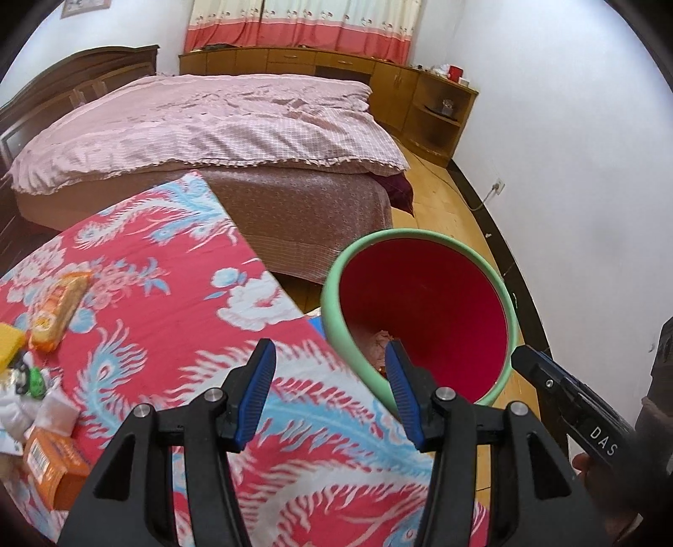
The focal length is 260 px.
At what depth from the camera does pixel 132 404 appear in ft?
0.420

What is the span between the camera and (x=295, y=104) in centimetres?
77.6

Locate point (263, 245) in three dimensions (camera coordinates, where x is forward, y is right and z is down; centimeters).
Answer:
(66.8, -18.6, -8.9)

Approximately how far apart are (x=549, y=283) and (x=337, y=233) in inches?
38.29

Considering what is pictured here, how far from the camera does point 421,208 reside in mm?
1434

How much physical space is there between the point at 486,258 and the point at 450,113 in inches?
58.11

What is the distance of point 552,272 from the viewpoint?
2.751ft

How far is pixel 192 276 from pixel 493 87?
2.155 meters

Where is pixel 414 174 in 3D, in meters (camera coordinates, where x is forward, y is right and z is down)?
(1.765, 0.609, -0.777)

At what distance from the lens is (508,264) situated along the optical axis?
115.1 centimetres

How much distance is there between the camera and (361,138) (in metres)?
0.571

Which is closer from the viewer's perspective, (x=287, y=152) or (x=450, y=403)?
(x=450, y=403)

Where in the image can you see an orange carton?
(50, 466)

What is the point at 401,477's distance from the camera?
0.131 metres

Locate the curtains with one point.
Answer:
[302, 26]

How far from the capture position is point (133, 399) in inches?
5.14

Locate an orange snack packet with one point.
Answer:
(59, 306)

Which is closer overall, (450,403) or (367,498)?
(450,403)

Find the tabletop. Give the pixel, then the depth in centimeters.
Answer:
[138, 302], 18.2 centimeters

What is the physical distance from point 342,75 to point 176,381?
2.925m

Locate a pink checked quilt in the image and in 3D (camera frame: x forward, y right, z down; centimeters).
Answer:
(218, 126), at (56.6, -31.2, -41.4)

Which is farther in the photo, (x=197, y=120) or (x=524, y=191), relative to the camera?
(x=524, y=191)
